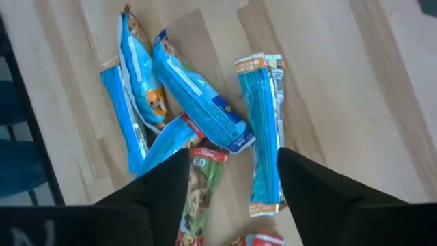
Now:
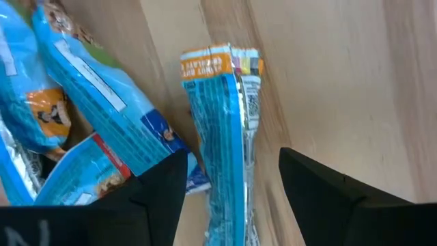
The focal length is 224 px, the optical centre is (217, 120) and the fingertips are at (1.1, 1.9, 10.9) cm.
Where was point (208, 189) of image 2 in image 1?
[254, 142]
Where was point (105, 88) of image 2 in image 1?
[191, 83]
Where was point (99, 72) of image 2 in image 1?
[188, 74]
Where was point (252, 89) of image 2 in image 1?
[278, 76]
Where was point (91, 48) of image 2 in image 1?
[183, 62]
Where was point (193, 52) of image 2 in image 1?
[242, 58]
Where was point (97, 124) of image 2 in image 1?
[186, 104]
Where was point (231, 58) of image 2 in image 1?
[264, 60]
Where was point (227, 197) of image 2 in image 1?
[266, 142]
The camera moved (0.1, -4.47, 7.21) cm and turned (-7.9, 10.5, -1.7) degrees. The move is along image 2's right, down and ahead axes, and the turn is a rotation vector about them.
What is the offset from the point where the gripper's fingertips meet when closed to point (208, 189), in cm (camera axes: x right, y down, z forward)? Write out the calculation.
In image 1: (254, 142)
Lens distortion: small
Without the rotation = (254, 142) rotated by (7.9, -10.5, 1.7) degrees = (212, 111)
Parallax in y = 111 - 189 = -78 px
Pixels from centre = 111 - 120 = -9 px
Depth = (focal length * move down - pixels from centre * move ahead) / parallax = (224 * (-4.47) - (-9) * 7.21) / (-78) = (-1001.28 - (-64.89)) / (-78) = -936.39 / (-78) = 12.0 cm
Right of the camera = (x - centre x) * depth / focal length = (208 - 217) * 12.0 / 224 = -0.5 cm
Down from the camera = (y - centre y) * depth / focal length = (189 - 120) * 12.0 / 224 = 3.7 cm
Offset = (right, down, depth) - fingertips = (-0.5, 3.7, 12.0) - (1.1, 1.9, 10.9) = (-1.6, 1.8, 1.1) cm
Between the fingers? no
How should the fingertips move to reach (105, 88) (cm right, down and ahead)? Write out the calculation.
In image 1: (191, 83)
Lens distortion: small
Without the rotation = (191, 83) rotated by (7.9, -10.5, 1.7) degrees = (148, 47)
Parallax in x = 148 - 105 = 43 px
Pixels from centre = 148 - 217 = -69 px
Depth = (focal length * move right - pixels from centre * move ahead) / parallax = (224 * 0.1 - (-69) * 7.21) / 43 = (22.4 - (-497.49)) / 43 = 519.89 / 43 = 12.1 cm
Right of the camera = (x - centre x) * depth / focal length = (105 - 217) * 12.1 / 224 = -6.0 cm
Down from the camera = (y - centre y) * depth / focal length = (88 - 120) * 12.1 / 224 = -1.7 cm
Offset = (right, down, depth) - fingertips = (-6.0, -1.7, 12.1) - (1.1, 1.9, 10.9) = (-7.1, -3.6, 1.2) cm
Between the fingers? no
